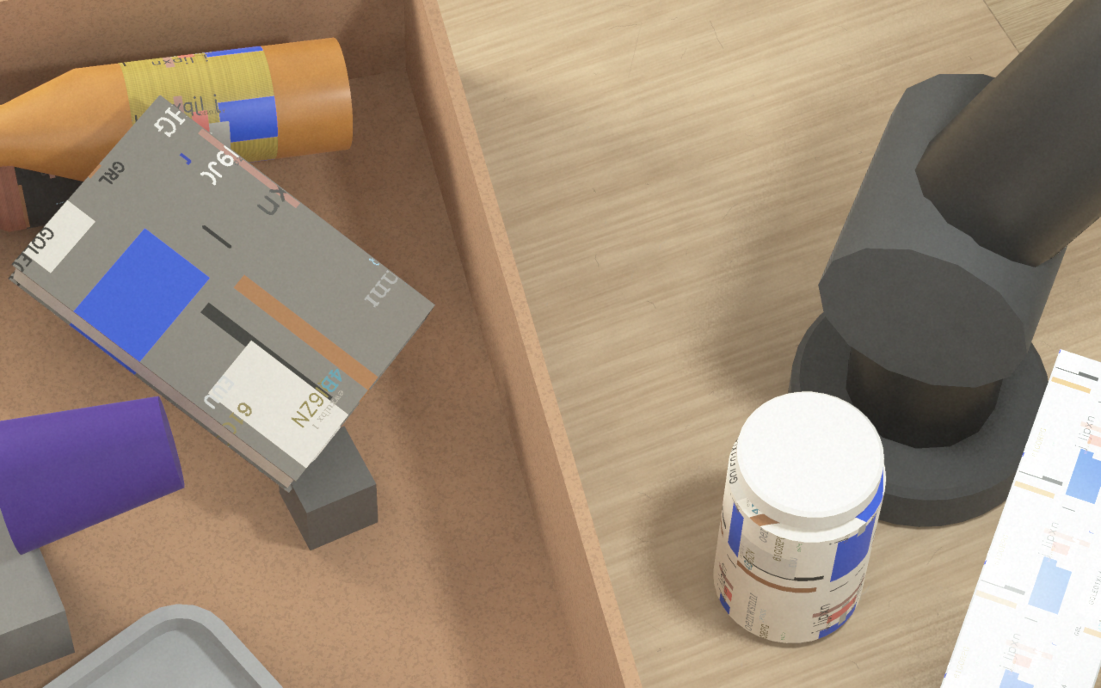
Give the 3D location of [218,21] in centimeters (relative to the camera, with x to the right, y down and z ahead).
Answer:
(-17.9, -17.4, 162.0)

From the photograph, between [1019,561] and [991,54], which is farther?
[991,54]

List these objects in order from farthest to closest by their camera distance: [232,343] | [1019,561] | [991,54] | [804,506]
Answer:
[991,54] → [232,343] → [804,506] → [1019,561]

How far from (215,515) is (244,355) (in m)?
0.09

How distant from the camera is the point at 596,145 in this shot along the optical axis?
1.67m

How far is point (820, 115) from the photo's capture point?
5.536 feet

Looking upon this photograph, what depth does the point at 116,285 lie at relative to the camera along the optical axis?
4.887ft

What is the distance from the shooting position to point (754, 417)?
4.676 ft

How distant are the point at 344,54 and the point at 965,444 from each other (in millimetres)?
414

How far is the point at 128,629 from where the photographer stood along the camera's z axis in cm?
147.4

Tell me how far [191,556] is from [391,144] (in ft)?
0.92

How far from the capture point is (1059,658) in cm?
117.3

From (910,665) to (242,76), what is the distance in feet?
1.50

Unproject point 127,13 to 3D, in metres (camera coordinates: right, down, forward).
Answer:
(-0.225, -0.176, 1.597)

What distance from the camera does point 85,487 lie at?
1.43 metres

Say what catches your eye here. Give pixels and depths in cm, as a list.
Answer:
- cup [83,468]: 142.5 cm
- block [333,494]: 149.7 cm

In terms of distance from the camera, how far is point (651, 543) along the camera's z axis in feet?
5.03

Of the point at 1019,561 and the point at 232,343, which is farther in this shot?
the point at 232,343
